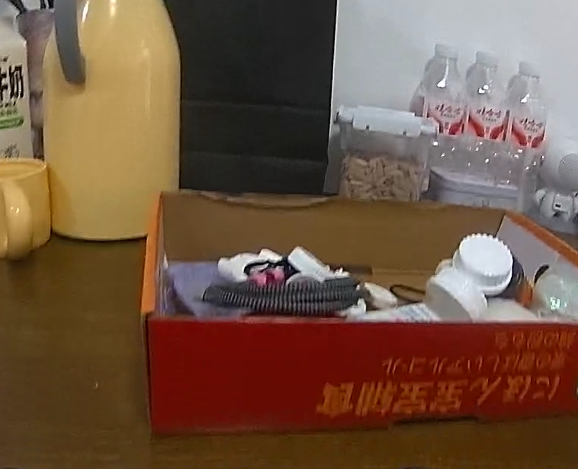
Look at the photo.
The yellow mug seen at (1, 209) and the red cardboard box seen at (401, 377) differ in depth, and the closer of them is the red cardboard box.
The depth at pixel (473, 60) is 0.763 m.
Looking at the yellow jug seen at (115, 118) and the black paper bag seen at (256, 61), what sits nearer the lens is the yellow jug.
Comparing pixel (530, 233) with pixel (174, 342), the object at greater depth is pixel (530, 233).
From the viewpoint of this photo, pixel (508, 34) is 0.752 m away.
The distance from the yellow jug seen at (115, 118) to the black paper bag seen at (256, 61) is 0.202 m.
The z-distance from the camera to pixel (325, 247) is 0.508 m.
